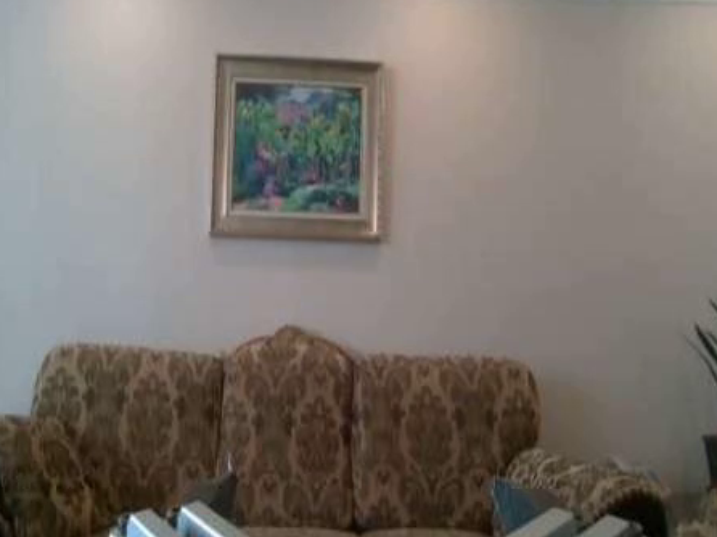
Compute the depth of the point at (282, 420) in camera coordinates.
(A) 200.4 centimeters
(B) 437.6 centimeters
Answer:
A
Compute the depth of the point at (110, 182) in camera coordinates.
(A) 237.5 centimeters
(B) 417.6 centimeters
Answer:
A
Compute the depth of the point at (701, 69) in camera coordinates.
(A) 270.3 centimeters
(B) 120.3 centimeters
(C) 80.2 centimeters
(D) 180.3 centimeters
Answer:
A
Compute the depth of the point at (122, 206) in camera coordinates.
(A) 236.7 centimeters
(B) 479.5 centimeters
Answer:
A
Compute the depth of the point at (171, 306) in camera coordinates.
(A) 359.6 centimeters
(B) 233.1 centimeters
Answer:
B
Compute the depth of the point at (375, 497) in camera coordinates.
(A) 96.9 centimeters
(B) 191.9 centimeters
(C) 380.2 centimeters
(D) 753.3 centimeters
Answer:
B
